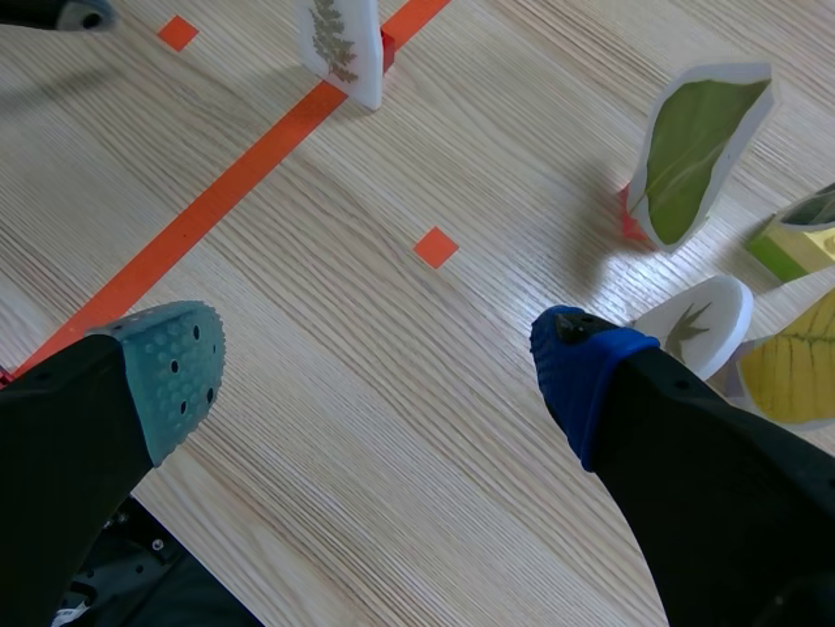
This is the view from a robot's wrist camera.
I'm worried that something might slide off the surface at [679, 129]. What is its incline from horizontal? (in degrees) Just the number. 90
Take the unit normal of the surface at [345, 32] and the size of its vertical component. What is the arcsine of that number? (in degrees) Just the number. 1
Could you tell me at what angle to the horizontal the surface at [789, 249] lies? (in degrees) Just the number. 85
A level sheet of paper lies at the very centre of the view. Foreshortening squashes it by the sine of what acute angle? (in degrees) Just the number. 77
